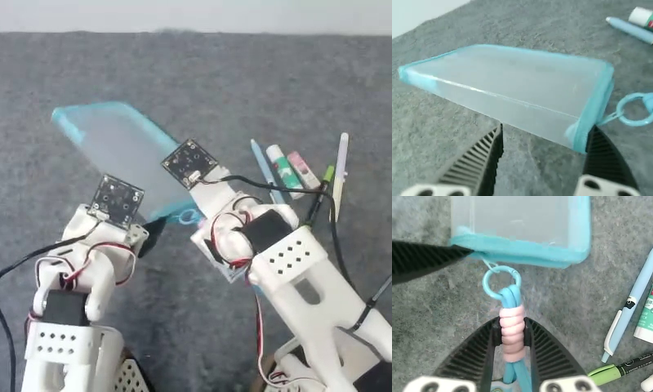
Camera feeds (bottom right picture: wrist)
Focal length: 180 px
To grasp the pink sleeve at (512,332), what opening width is needed? I need it in inches. 0.6
What length does the pink sleeve at (512,332) have? I need it in inches. 1.4
